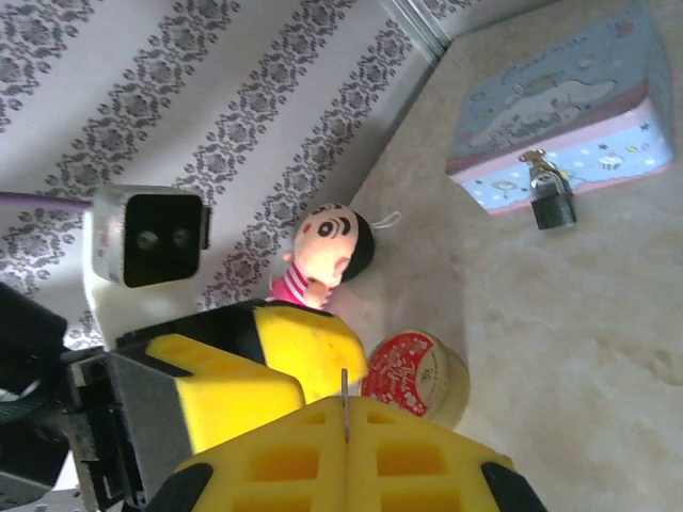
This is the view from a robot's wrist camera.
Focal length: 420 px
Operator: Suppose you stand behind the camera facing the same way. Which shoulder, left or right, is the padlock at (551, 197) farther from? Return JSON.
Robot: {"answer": "left"}
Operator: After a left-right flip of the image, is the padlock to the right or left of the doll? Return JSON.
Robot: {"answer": "left"}
